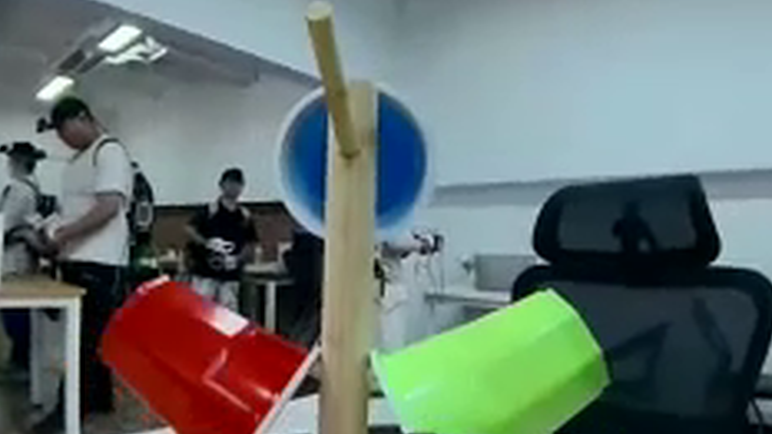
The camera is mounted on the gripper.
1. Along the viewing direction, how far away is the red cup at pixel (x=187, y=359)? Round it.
19 centimetres.
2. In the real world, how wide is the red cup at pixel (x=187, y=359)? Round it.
5 centimetres.
